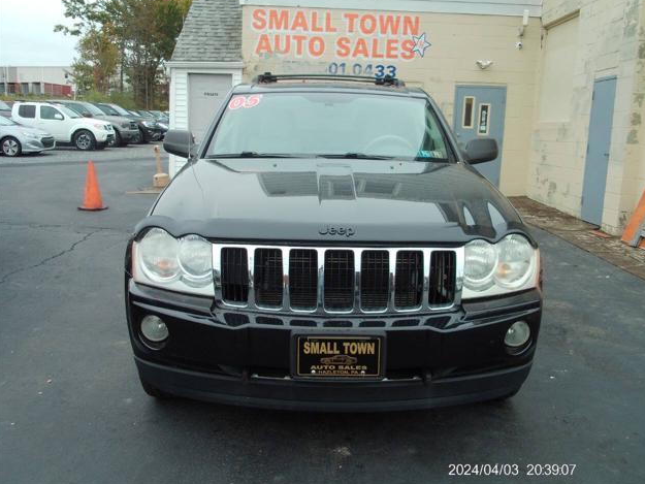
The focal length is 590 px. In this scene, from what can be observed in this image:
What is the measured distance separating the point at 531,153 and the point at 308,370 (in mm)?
10929

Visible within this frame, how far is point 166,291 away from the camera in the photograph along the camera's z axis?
8.50 ft

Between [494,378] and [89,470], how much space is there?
6.07ft

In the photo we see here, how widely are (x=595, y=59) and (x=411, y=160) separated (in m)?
7.24

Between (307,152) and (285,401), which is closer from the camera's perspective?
(285,401)

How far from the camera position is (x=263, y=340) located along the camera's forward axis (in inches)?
95.9

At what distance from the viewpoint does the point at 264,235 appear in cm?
250

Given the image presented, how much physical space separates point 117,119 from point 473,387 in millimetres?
26015

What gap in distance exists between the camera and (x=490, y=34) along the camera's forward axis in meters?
12.1

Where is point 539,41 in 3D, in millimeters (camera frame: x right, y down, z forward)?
(4416, -4078, 12072)

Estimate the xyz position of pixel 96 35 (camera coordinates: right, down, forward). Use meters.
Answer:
(-16.62, -15.18, 43.72)

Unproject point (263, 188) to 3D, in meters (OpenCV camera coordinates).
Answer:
(-0.29, -0.26, 2.93)

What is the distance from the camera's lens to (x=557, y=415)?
3.25 meters

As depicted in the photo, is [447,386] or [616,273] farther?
[616,273]

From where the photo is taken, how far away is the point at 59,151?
73.0 ft

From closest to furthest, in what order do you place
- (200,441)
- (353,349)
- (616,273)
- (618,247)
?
1. (353,349)
2. (200,441)
3. (616,273)
4. (618,247)

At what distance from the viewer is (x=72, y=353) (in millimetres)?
3949

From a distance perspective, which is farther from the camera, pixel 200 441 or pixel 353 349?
pixel 200 441

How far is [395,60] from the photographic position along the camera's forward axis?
12312 mm

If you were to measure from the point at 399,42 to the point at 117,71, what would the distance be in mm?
39505

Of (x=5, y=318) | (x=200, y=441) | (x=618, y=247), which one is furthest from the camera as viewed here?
(x=618, y=247)

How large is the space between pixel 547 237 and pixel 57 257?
20.6ft

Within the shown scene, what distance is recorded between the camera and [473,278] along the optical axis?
8.50 ft
